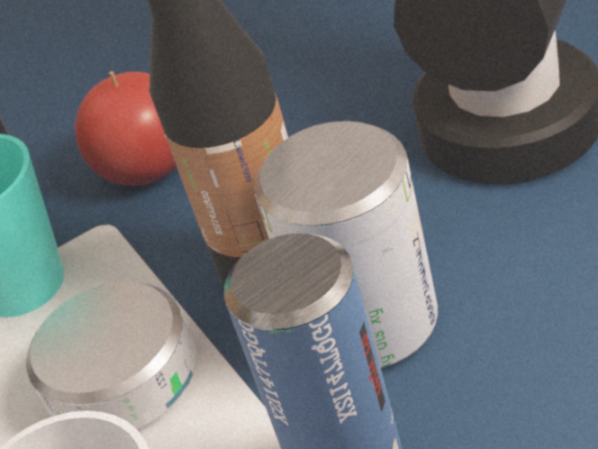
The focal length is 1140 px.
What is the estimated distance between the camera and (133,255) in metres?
0.694

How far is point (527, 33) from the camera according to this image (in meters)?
0.596

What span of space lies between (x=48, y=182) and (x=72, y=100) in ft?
0.308

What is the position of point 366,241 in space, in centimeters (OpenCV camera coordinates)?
(3.1, 0.8, 52.4)

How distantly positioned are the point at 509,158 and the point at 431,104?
6.2 cm

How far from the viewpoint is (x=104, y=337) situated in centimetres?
59.5

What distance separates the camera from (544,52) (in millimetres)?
600

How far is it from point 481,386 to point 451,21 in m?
0.193

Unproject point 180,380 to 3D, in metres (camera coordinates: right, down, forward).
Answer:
(-0.061, 0.081, 0.592)

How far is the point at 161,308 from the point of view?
60.1 centimetres

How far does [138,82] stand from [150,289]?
0.159 metres

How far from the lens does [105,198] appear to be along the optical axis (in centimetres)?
74.3

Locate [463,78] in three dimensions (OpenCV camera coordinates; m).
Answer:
(0.091, -0.080, 0.632)

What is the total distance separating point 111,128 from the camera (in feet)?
2.293

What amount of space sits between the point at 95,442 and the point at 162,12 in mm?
200

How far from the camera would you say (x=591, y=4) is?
2.573ft

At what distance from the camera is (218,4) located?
0.541 meters
